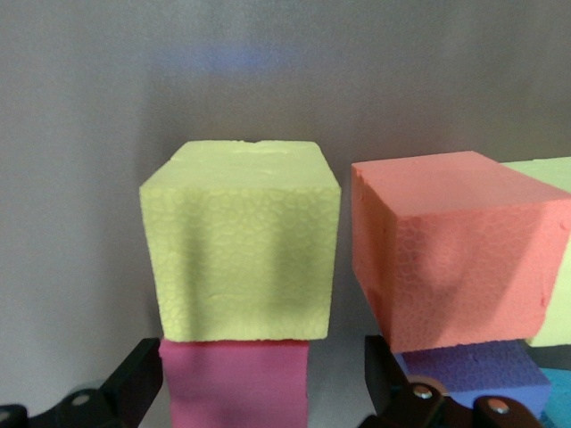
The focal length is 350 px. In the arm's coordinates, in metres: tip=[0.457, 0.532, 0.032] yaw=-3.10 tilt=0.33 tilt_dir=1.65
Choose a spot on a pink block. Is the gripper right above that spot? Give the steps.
Pink block: at (460, 236)
Where the gripper would land: (264, 341)
Gap right in the image ≈ 0.066 m
Gap up in the image ≈ 0.070 m
Image right, in the arm's axes = (cos(yaw), sin(yaw)) = (cos(-3.10), sin(-3.10)) = (-0.999, -0.042)
Image up, in the arm's axes = (-sin(yaw), cos(yaw)) = (0.042, -0.999)
Move = gap right × image right + gap up × image up = 0.066 × (-0.999, -0.042) + 0.070 × (0.042, -0.999) = (-0.063, -0.073) m
New position = tip + move = (0.457, 0.532) + (-0.063, -0.073) = (0.394, 0.459) m
Length of the move = √((-0.063)² + (-0.073)²) = 0.096 m
Lined up (within 0.02 m)? 0.096 ≥ 0.02, so no
